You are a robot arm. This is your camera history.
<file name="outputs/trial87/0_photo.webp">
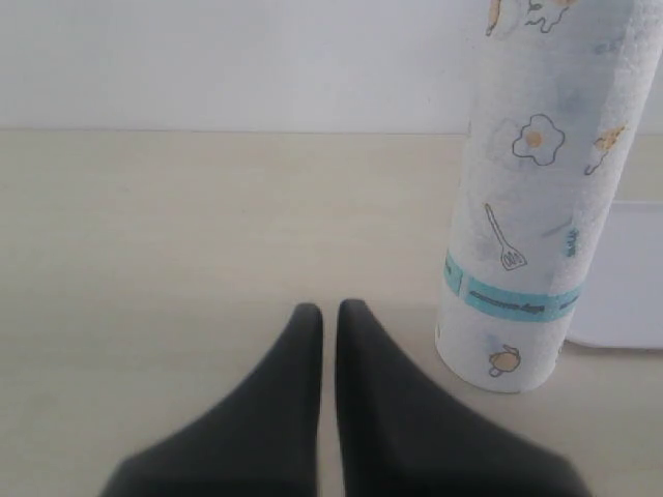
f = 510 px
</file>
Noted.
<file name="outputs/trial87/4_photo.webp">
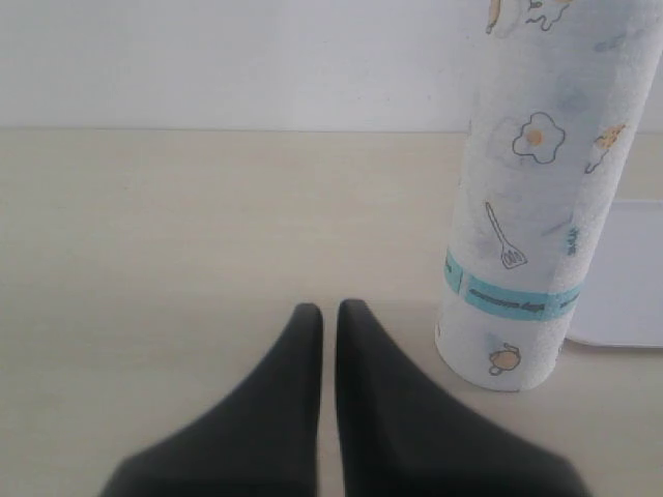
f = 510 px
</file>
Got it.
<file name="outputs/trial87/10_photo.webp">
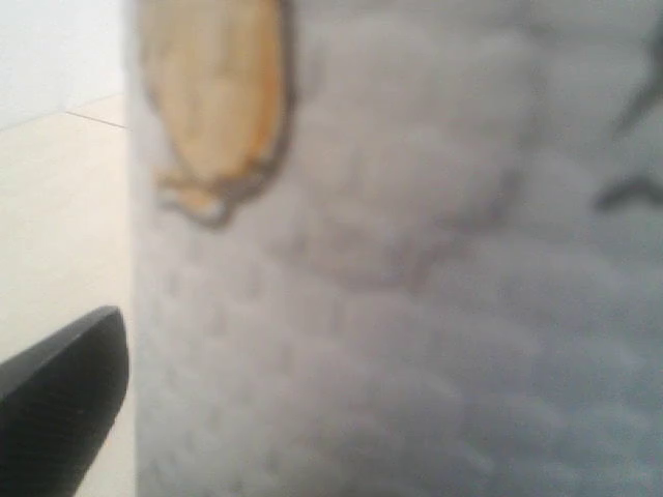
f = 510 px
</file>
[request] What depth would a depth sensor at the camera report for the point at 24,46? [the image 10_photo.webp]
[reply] 57.8 cm
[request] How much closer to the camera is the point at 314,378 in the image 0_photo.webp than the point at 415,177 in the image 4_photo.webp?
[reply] 49.3 cm
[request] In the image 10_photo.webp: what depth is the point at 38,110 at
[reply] 62.8 cm
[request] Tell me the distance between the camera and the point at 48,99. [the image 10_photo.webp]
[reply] 63.8 cm
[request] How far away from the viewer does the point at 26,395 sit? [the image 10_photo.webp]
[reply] 8.3 cm
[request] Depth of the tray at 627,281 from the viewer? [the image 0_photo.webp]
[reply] 42.0 cm
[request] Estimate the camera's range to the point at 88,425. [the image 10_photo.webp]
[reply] 10.4 cm
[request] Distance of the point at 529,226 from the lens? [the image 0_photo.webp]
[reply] 26.6 cm
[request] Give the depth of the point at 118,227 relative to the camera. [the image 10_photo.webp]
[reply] 44.7 cm
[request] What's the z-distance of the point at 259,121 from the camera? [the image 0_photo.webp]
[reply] 67.4 cm
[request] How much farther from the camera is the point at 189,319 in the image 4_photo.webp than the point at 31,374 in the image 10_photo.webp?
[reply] 29.2 cm
